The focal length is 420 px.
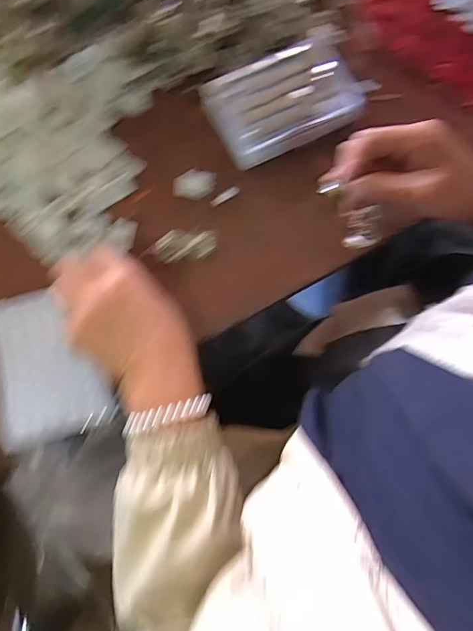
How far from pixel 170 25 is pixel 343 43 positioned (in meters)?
0.191

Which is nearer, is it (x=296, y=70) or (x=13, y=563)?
(x=296, y=70)

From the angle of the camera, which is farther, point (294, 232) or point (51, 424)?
point (294, 232)

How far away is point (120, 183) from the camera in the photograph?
0.432 metres

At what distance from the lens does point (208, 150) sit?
0.455 meters

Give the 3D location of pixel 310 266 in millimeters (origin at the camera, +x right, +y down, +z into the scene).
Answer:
(75, -50, 436)

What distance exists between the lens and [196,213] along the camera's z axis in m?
0.433

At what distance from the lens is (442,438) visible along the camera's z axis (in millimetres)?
217

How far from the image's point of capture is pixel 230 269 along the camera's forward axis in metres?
0.434

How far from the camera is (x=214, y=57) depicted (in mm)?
467

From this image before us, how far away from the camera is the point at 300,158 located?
1.522ft

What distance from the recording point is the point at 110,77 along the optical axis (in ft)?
1.448

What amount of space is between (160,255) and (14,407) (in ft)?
0.641

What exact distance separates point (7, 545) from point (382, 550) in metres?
0.961

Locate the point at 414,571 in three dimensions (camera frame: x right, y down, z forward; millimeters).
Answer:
(76, 109, 181)

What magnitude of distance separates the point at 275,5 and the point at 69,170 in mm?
283

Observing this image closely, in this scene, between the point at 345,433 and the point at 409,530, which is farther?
the point at 345,433

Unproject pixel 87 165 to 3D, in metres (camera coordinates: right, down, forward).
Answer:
(-0.154, -0.154, 0.430)

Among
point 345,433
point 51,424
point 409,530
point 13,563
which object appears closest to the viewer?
point 409,530

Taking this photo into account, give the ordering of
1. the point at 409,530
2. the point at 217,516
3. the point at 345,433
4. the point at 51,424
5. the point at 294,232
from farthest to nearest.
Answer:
the point at 294,232, the point at 51,424, the point at 217,516, the point at 345,433, the point at 409,530

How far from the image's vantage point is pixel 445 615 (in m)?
0.162

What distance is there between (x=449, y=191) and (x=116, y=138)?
0.330m

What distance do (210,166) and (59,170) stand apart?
0.504 feet
